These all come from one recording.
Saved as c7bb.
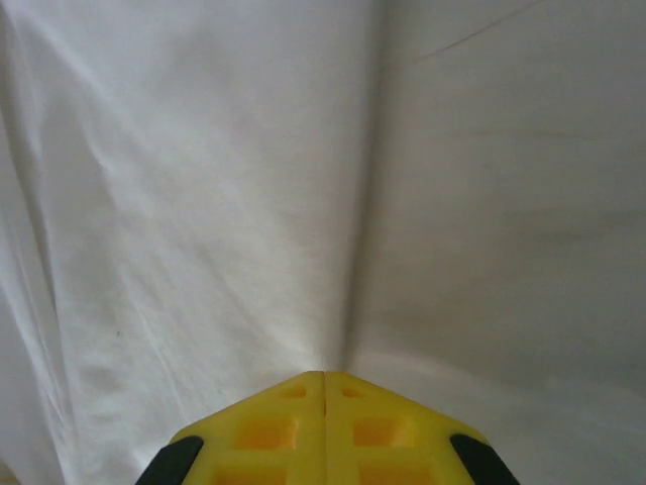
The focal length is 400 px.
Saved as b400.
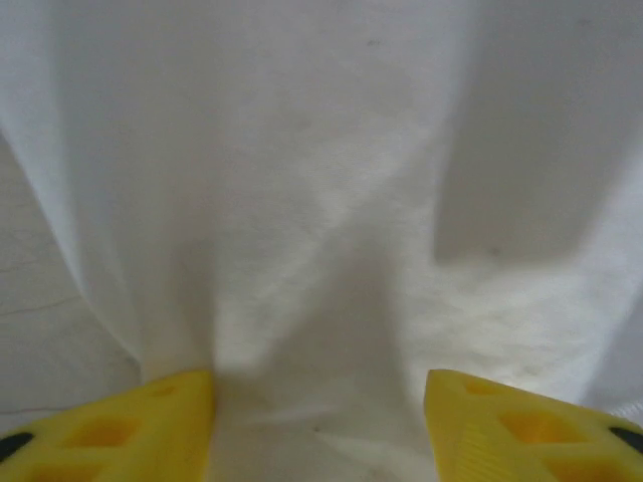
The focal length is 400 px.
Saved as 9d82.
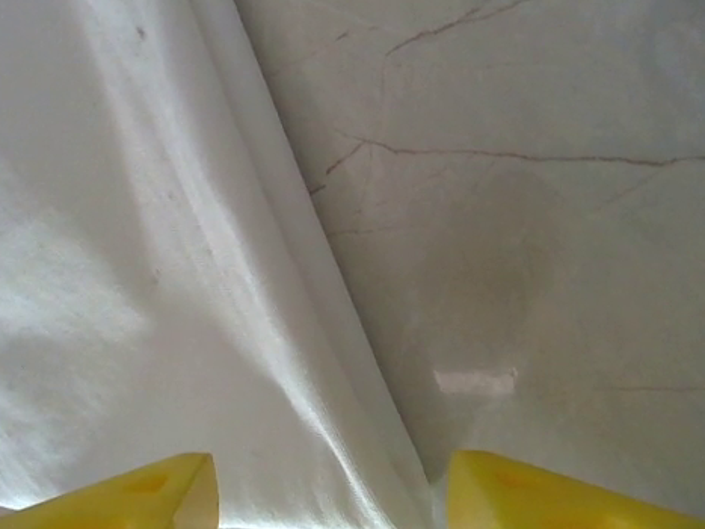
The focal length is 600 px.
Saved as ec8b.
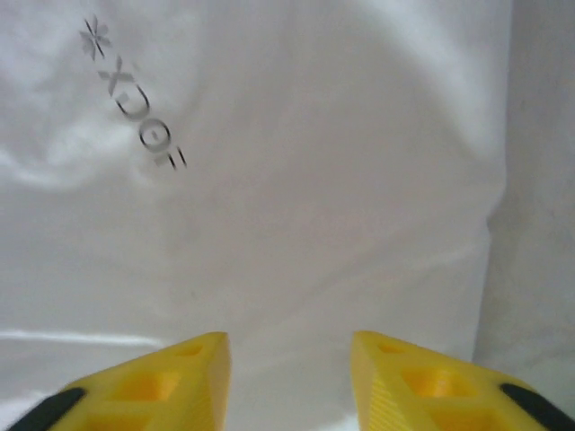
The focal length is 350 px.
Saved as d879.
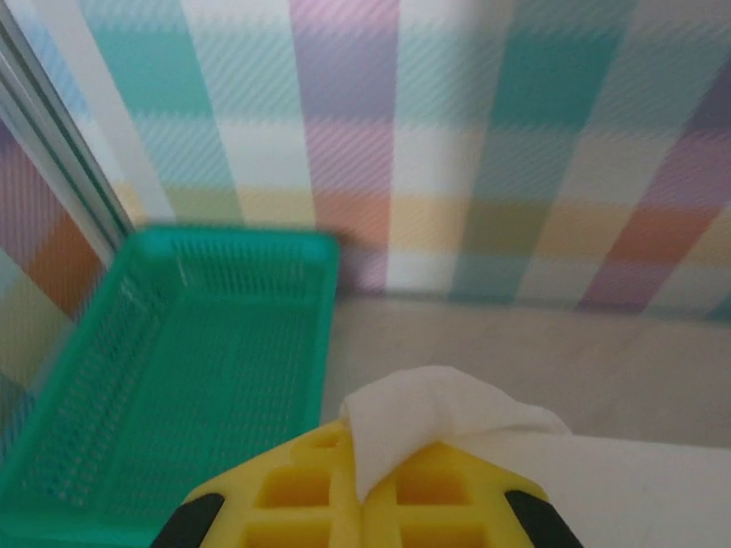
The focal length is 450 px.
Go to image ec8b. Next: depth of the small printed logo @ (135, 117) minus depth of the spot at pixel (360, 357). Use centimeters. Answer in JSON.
{"answer_cm": 9.8}
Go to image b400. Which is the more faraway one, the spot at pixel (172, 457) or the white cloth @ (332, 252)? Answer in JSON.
{"answer": "white cloth @ (332, 252)"}
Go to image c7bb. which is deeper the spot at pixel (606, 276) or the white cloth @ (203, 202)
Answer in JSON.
{"answer": "white cloth @ (203, 202)"}
